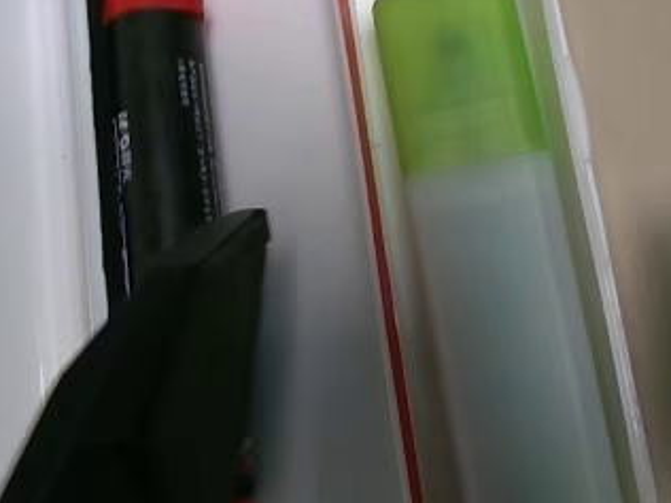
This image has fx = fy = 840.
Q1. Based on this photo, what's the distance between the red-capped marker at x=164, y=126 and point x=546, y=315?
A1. 74 mm

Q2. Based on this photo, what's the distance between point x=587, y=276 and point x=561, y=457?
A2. 31 mm

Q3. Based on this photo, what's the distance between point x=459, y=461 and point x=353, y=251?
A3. 42 mm

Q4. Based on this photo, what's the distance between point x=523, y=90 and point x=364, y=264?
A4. 43 mm

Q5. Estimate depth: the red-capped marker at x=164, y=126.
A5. 149 mm

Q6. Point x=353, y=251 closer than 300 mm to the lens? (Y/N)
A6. Y

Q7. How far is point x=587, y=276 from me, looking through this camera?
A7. 144 mm

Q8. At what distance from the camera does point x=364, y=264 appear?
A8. 156 mm

